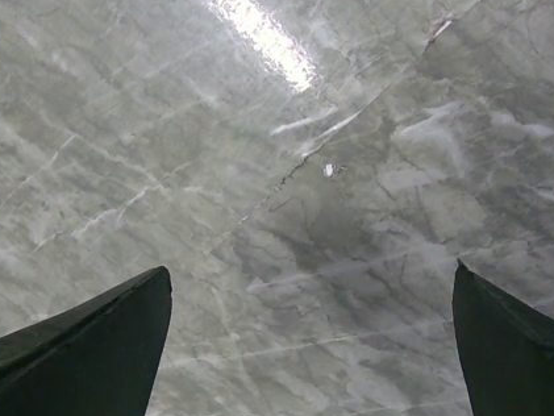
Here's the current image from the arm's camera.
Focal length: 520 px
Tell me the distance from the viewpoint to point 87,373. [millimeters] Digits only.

103

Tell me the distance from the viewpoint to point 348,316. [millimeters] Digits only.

192

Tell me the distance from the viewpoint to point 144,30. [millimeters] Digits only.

179

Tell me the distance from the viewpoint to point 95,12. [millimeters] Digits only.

183

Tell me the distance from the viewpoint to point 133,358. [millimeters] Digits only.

125

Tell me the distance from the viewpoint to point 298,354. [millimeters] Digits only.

207

